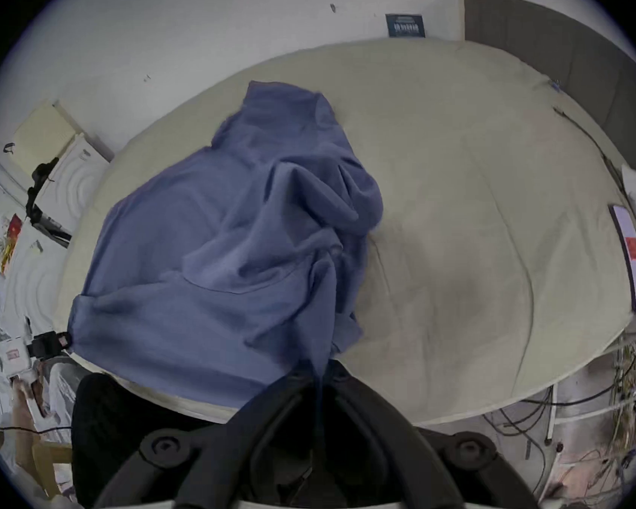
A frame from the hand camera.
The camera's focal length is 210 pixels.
pixel (478, 174) depth - 172 mm
pixel (363, 296) depth (from camera) - 154 mm
pixel (468, 131) camera range - 199 mm
true distance pixel (340, 82) to pixel (350, 334) - 433 mm
distance camera to pixel (340, 82) - 328 mm
